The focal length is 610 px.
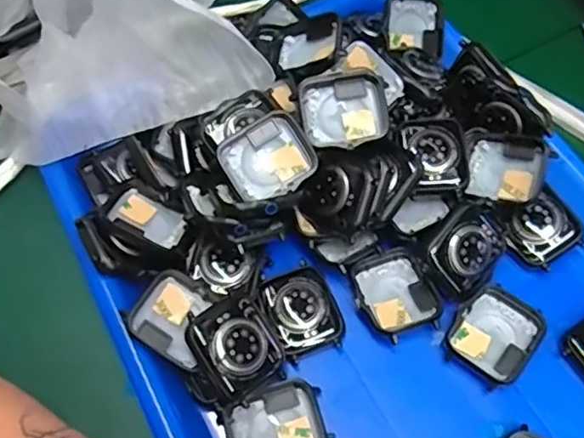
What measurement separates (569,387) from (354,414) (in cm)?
10.3

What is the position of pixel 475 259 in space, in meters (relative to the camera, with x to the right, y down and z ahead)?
(0.091, 0.020, 0.303)

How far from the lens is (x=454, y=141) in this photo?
0.32 meters

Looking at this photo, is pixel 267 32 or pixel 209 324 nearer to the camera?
pixel 209 324

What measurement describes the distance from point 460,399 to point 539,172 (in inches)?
4.68

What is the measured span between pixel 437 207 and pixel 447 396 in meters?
0.10

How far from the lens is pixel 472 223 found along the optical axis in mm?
303

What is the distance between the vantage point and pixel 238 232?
29.2 cm

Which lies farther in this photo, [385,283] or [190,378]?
[385,283]

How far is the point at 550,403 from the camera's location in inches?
11.28

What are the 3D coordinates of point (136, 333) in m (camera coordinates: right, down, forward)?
(-0.071, 0.052, 0.278)

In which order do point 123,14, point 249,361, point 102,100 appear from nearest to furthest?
point 249,361
point 102,100
point 123,14

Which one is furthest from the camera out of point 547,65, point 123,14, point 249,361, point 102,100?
point 547,65

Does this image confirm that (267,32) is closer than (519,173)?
No

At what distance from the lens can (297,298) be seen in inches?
11.95

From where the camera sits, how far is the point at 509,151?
12.50 inches

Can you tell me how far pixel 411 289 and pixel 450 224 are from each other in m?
0.04

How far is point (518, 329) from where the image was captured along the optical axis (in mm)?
300

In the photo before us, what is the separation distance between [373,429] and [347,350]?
38mm

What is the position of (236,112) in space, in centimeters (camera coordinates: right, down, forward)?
(-2.8, -5.3, 30.7)

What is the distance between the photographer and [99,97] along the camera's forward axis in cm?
30.5

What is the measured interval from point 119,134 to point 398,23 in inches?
6.82

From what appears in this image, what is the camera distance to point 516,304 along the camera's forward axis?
0.999ft
